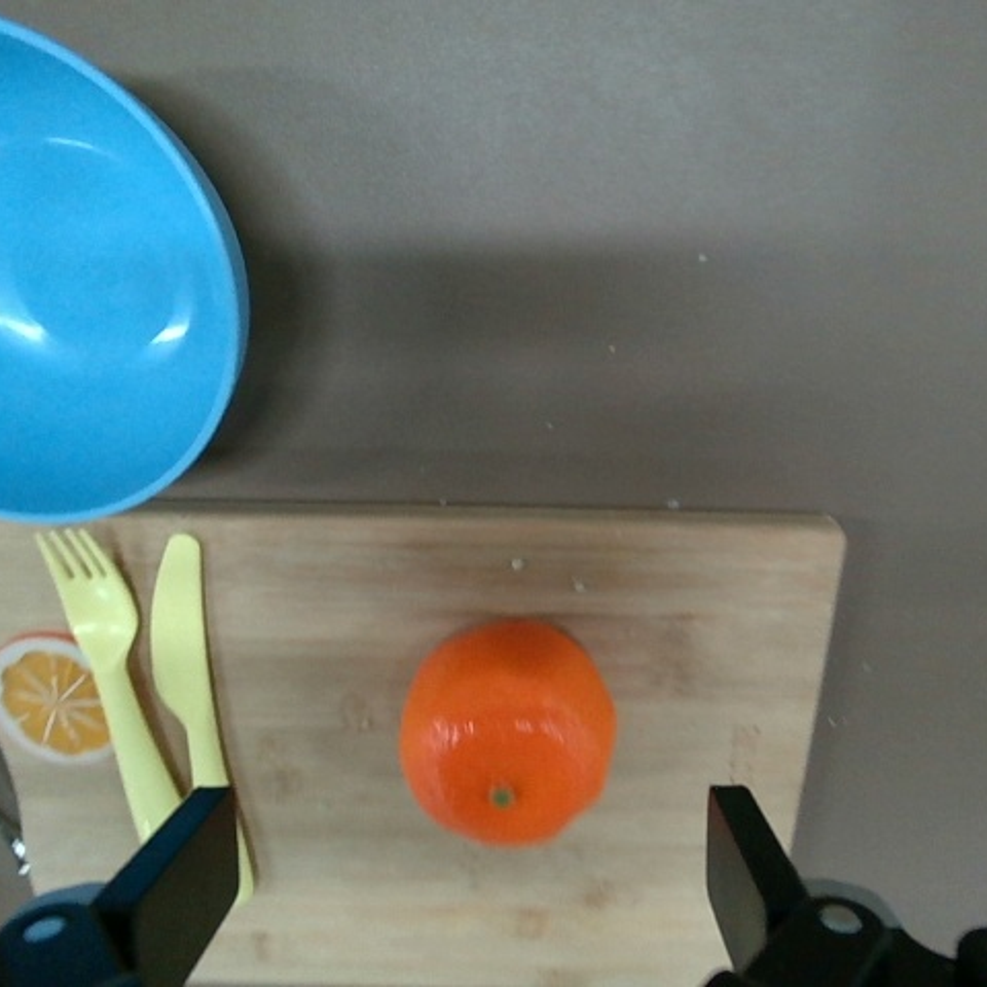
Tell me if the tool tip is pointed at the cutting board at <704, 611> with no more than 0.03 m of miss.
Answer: No
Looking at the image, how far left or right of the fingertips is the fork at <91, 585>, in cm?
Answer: Left: 14.6 cm
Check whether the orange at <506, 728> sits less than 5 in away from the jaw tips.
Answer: Yes
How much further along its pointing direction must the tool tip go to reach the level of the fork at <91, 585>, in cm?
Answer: 12.2 cm
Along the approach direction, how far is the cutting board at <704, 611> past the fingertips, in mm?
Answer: 128 mm
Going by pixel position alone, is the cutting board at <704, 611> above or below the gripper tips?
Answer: Above
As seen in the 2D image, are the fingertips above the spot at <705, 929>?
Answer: Yes
